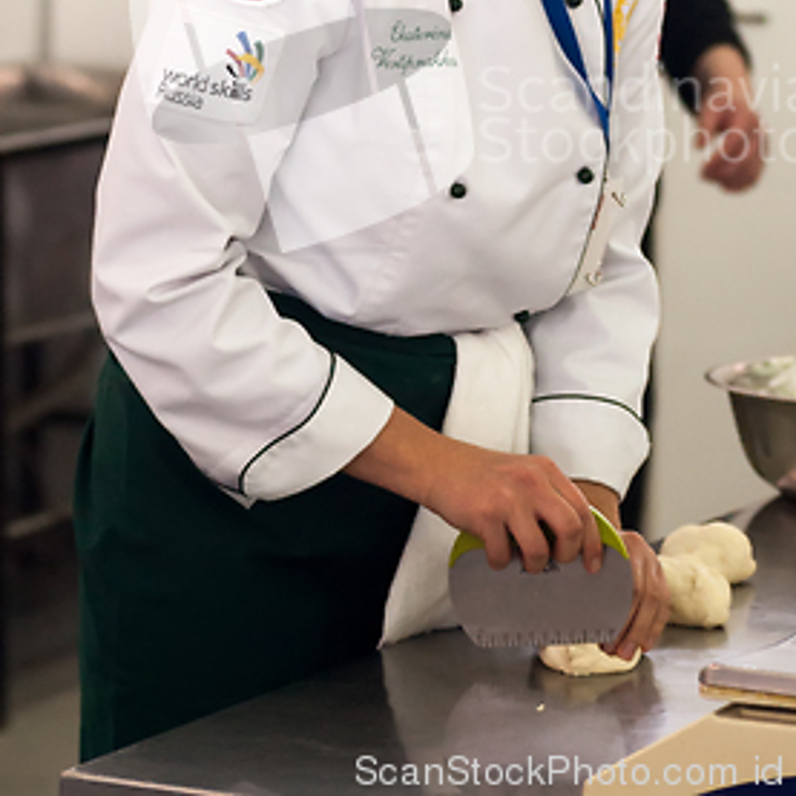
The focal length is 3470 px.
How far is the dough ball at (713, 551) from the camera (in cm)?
295.3
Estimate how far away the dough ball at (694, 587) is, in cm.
282.9
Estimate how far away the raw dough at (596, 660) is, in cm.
271.1
